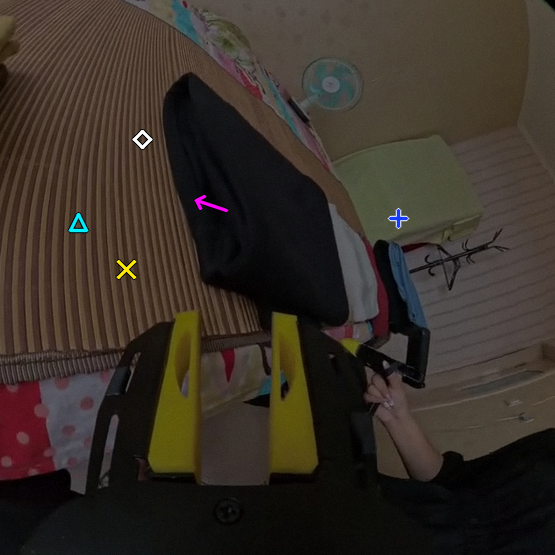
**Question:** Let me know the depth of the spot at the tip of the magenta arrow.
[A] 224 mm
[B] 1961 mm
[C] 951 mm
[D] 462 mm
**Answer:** A

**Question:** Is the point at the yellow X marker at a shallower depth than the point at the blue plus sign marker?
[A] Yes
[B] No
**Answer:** A

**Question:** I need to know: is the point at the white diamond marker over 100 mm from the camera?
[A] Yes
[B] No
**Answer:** A

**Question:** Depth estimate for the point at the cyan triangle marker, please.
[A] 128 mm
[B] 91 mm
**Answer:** A

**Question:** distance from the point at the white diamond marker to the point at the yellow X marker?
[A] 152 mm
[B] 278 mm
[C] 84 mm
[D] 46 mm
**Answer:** A

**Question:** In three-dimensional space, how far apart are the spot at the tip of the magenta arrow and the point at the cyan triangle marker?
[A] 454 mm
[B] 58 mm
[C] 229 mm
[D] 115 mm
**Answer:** D

